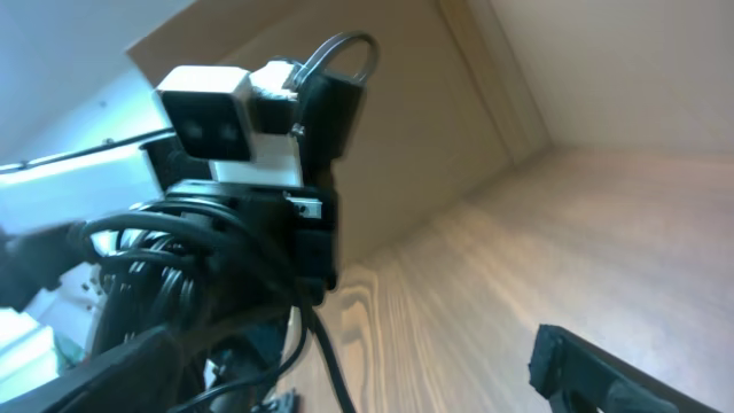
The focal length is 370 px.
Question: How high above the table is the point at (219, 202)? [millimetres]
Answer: approx. 340 mm

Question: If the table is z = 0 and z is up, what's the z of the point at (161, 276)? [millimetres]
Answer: approx. 328 mm

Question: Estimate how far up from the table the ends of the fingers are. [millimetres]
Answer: approx. 295 mm

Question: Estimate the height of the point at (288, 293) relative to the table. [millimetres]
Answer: approx. 282 mm

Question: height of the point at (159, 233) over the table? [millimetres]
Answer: approx. 344 mm

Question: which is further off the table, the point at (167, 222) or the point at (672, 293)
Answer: the point at (167, 222)

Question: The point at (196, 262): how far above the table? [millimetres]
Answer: approx. 325 mm

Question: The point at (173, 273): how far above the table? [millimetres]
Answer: approx. 327 mm

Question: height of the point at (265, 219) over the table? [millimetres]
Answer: approx. 321 mm

